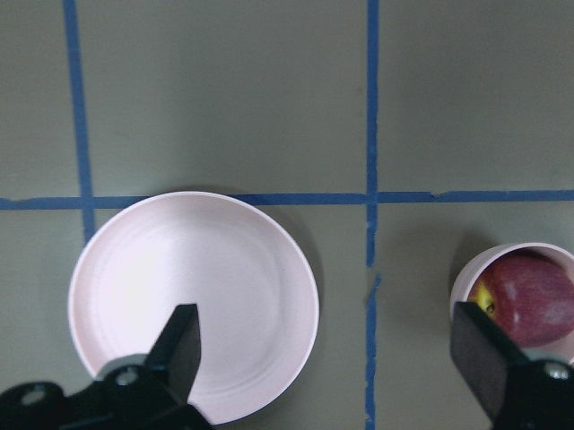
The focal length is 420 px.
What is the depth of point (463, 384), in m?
0.37
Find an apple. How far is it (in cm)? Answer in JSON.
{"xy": [525, 291], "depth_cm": 31.3}
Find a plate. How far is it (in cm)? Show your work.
Location: (208, 250)
Opposite edges: (81, 254), (311, 346)
Apparent size = sqrt((311 - 81)**2 + (346 - 254)**2) = 248 px
True size ~ 19.2 cm
Depth = focal length * true size / apparent size = 420 * 19.2 / 248 = 32.5 cm
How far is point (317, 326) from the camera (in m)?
0.34
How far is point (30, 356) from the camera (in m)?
0.32
